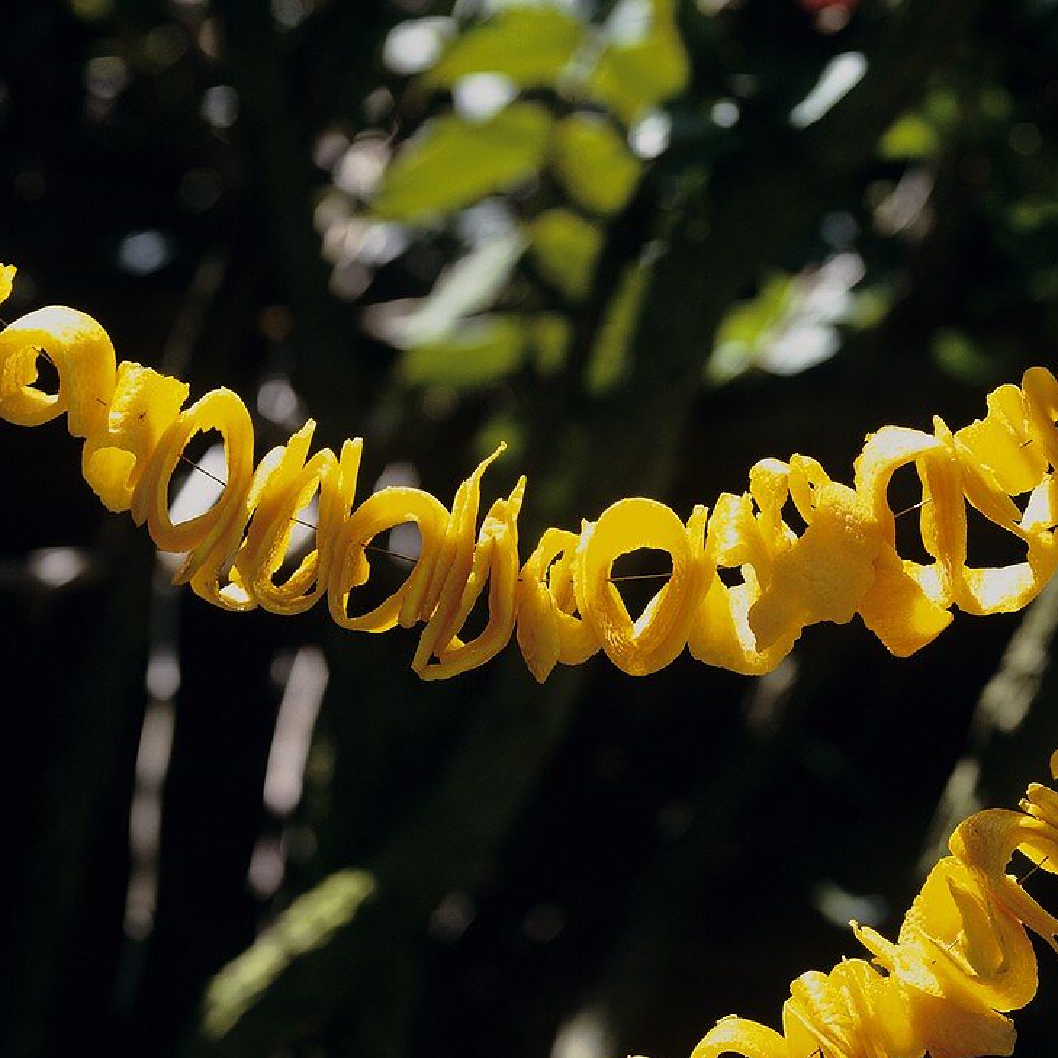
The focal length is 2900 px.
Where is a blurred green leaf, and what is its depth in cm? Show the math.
Pixel: (465, 161)
Opposite edges: (373, 203), (555, 122)
Span in pixels = sqrt((555 - 373)^2 + (203 - 122)^2) = 199 px
Actual span: about 8.9 cm
Depth = focal length * actual span / span in pixels = 2900 * 8.9 / 199 = 129.7 cm
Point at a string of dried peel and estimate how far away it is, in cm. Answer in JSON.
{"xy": [748, 529], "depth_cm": 86.7}
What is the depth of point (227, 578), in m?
0.885
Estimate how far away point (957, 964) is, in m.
0.877
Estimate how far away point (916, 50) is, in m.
1.125
